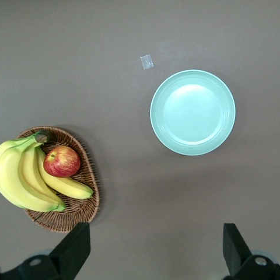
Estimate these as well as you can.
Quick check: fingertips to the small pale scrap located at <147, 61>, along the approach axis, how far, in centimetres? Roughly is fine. Roughly 38 cm.
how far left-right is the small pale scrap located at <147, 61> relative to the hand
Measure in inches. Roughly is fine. 2 in to the left.
